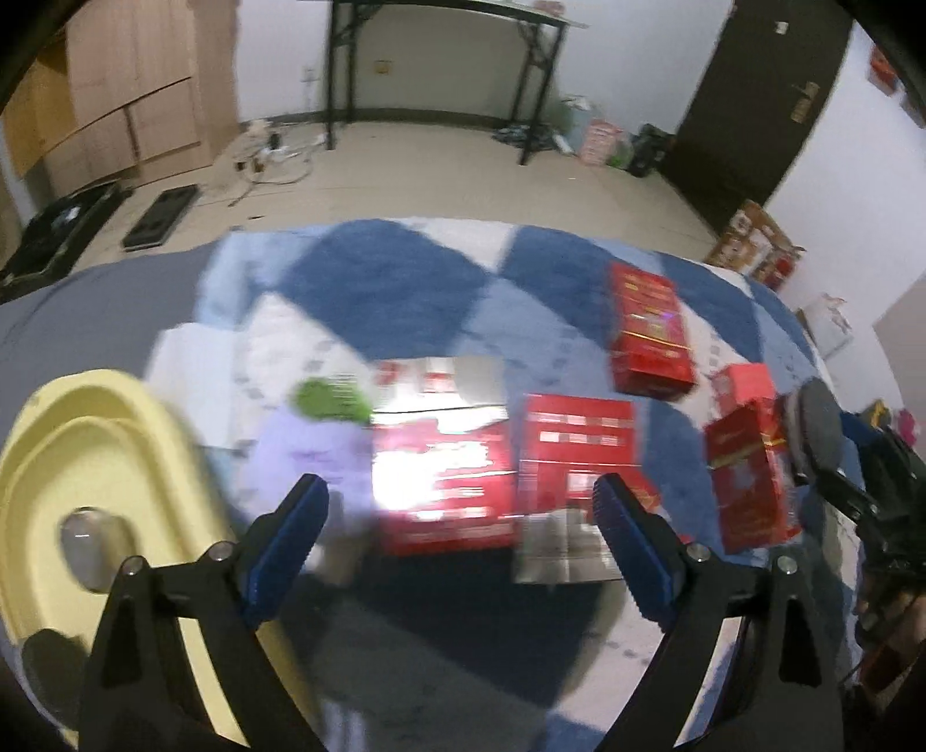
If the robot kept only the right half of the image, would the red pack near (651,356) still be visible?
Answer: Yes.
Would someone who claims the red pack lies right of the image centre be mistaken?
Answer: No.
